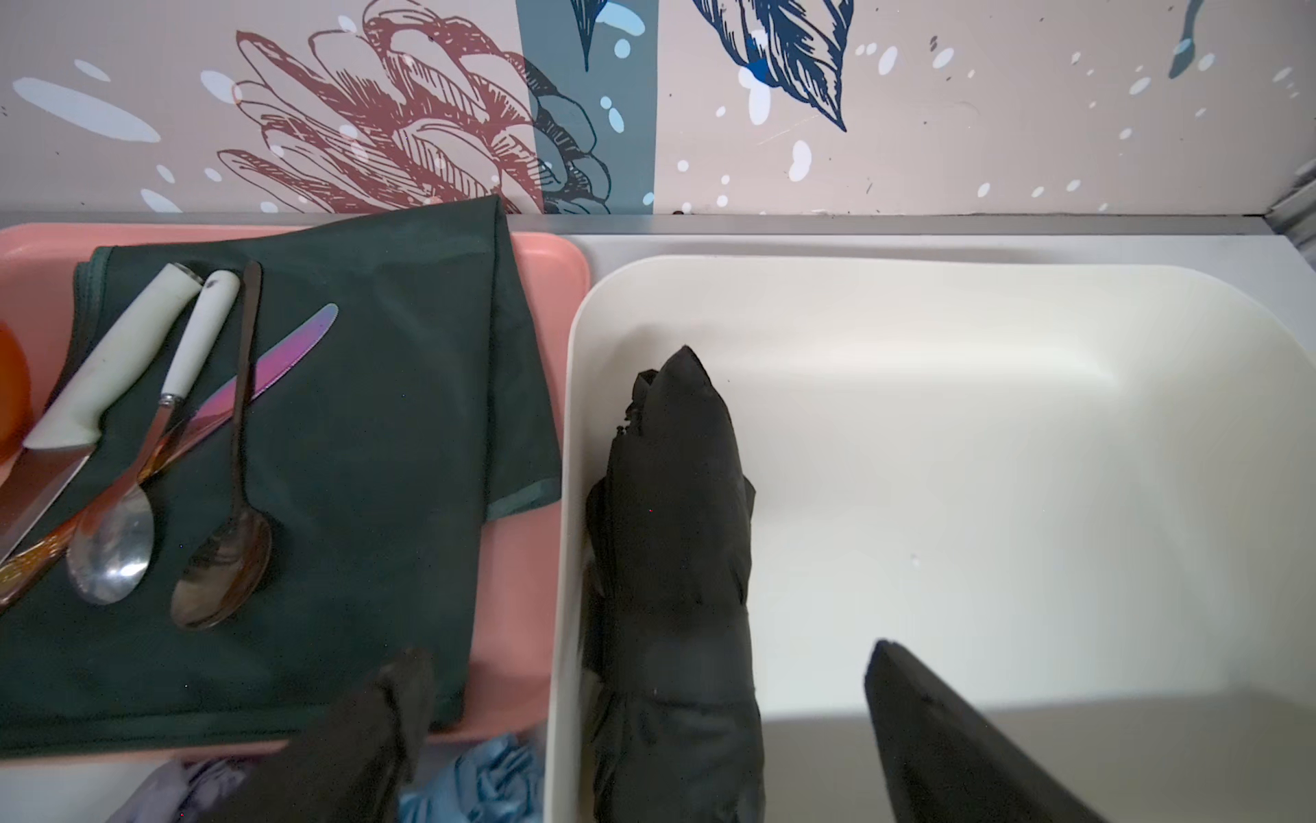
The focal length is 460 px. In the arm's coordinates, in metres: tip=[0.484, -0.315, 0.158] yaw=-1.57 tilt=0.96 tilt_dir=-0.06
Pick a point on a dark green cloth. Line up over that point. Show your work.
Dark green cloth: pixel (399, 438)
Where the gripper would land: (631, 663)
Gap right in the image ≈ -0.124 m
Gap up in the image ≈ 0.100 m
Image right, in the arm's axes = (cos(yaw), sin(yaw)) = (cos(-1.57), sin(-1.57)) = (0.001, -1.000)
Image up, in the arm's axes = (-sin(yaw), cos(yaw)) = (1.000, 0.001)
Move = gap right × image right + gap up × image up = -0.124 × (0.001, -1.000) + 0.100 × (1.000, 0.001) = (0.100, 0.124) m
New position = tip + move = (0.484, -0.315) + (0.100, 0.124) = (0.584, -0.191) m
Length of the move = √(0.100² + 0.124²) = 0.159 m
Lined up already (within 0.02 m)? 0.159 ≥ 0.02, so no
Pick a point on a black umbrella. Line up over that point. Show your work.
Black umbrella: pixel (678, 730)
Where the gripper would land: (631, 663)
Gap right in the image ≈ 0.016 m
Gap up in the image ≈ -0.019 m
Image right, in the arm's axes = (cos(yaw), sin(yaw)) = (cos(-1.57), sin(-1.57)) = (0.001, -1.000)
Image up, in the arm's axes = (-sin(yaw), cos(yaw)) = (1.000, 0.001)
Move = gap right × image right + gap up × image up = 0.016 × (0.001, -1.000) + (-0.019) × (1.000, 0.001) = (-0.019, -0.016) m
New position = tip + move = (0.484, -0.315) + (-0.019, -0.016) = (0.465, -0.331) m
Length of the move = √((-0.019)² + (-0.016)²) = 0.025 m
Lined up already (within 0.02 m)? 0.025 ≥ 0.02, so no
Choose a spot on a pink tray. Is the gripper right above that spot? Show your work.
Pink tray: pixel (509, 627)
Where the gripper would land: (631, 663)
Gap right in the image ≈ -0.056 m
Gap up in the image ≈ 0.015 m
Image right, in the arm's axes = (cos(yaw), sin(yaw)) = (cos(-1.57), sin(-1.57)) = (0.001, -1.000)
Image up, in the arm's axes = (-sin(yaw), cos(yaw)) = (1.000, 0.001)
Move = gap right × image right + gap up × image up = -0.056 × (0.001, -1.000) + 0.015 × (1.000, 0.001) = (0.015, 0.056) m
New position = tip + move = (0.484, -0.315) + (0.015, 0.056) = (0.499, -0.259) m
Length of the move = √(0.015² + 0.056²) = 0.058 m
Lined up (within 0.02 m)? 0.058 ≥ 0.02, so no
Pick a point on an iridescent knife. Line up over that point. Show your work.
Iridescent knife: pixel (281, 361)
Where the gripper would land: (631, 663)
Gap right in the image ≈ -0.203 m
Gap up in the image ≈ 0.145 m
Image right, in the arm's axes = (cos(yaw), sin(yaw)) = (cos(-1.57), sin(-1.57)) = (0.001, -1.000)
Image up, in the arm's axes = (-sin(yaw), cos(yaw)) = (1.000, 0.001)
Move = gap right × image right + gap up × image up = -0.203 × (0.001, -1.000) + 0.145 × (1.000, 0.001) = (0.145, 0.203) m
New position = tip + move = (0.484, -0.315) + (0.145, 0.203) = (0.629, -0.112) m
Length of the move = √(0.145² + 0.203²) = 0.249 m
Lined up already (within 0.02 m)? 0.249 ≥ 0.02, so no
